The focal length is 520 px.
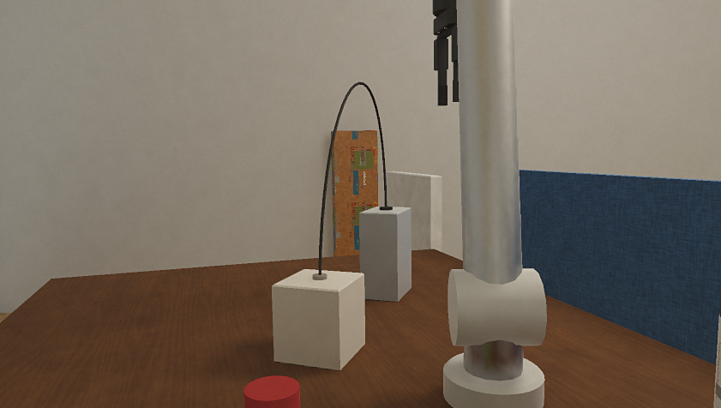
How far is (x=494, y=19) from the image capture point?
1.780 ft

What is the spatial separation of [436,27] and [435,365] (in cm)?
55.1

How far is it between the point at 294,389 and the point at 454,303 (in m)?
0.283

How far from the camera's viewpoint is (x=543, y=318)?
1.658 feet

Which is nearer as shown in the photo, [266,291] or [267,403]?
[267,403]

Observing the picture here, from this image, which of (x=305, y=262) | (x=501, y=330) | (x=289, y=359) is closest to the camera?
(x=501, y=330)

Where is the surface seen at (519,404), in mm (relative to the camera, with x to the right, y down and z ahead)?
(154, 195, 505)

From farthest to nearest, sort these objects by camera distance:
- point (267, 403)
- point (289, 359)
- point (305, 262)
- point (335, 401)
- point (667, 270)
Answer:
point (305, 262) > point (667, 270) > point (289, 359) > point (335, 401) > point (267, 403)

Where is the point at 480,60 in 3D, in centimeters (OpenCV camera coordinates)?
(12.5, -15.0, 54.2)

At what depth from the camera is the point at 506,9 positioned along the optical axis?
54.8cm

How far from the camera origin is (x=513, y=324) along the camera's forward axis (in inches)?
20.00

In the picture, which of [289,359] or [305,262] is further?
[305,262]

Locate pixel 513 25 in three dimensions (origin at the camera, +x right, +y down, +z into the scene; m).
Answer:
(0.163, -0.191, 0.555)

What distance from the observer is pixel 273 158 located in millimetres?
2840

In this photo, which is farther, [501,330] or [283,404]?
[501,330]

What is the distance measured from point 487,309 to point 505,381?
0.259ft

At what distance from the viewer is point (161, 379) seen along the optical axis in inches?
24.36

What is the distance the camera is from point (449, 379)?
53.7 cm

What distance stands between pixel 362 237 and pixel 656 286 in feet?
1.597

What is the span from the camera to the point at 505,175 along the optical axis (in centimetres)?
53.0

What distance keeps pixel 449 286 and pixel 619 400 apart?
0.213 m

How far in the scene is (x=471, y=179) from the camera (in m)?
0.540

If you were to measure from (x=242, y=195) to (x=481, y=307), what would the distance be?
2.487m
